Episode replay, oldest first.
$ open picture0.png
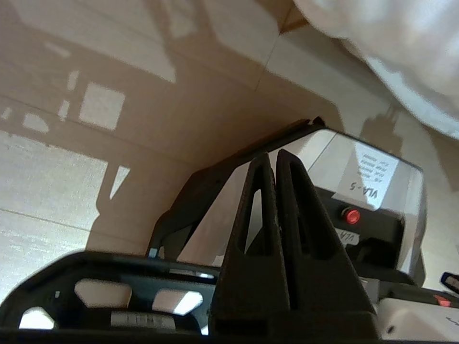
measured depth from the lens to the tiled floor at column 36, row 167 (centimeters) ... 62
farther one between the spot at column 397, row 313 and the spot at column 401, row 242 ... spot at column 401, row 242
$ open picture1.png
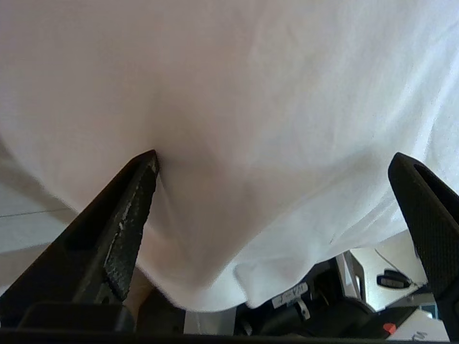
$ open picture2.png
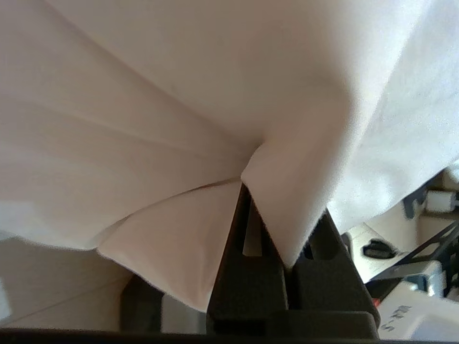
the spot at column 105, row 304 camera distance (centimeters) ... 65
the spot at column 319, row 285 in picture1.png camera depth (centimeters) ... 61
